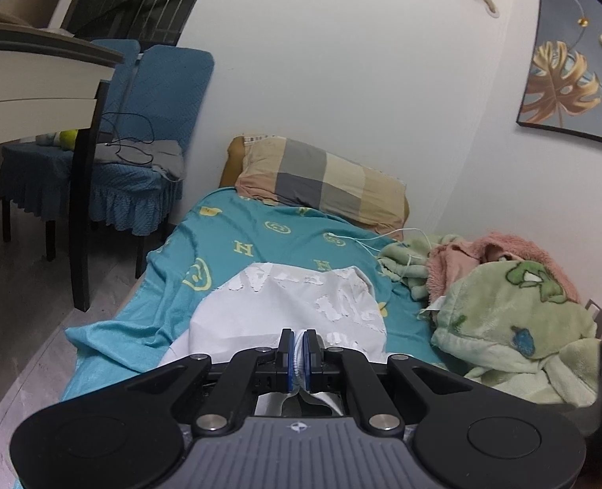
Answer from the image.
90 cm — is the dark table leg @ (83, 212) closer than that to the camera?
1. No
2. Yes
2
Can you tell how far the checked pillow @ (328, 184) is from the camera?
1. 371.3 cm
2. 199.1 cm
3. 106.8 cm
3
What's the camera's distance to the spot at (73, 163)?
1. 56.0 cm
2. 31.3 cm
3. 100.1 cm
1
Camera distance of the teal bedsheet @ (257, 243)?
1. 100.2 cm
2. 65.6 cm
2
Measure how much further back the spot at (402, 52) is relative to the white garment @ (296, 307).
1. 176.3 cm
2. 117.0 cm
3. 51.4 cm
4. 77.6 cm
4
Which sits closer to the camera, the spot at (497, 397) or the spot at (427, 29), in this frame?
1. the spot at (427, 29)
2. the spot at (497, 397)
2
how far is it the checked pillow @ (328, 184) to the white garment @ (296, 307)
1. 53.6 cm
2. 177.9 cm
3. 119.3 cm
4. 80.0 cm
4
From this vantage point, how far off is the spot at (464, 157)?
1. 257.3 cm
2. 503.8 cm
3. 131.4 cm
3
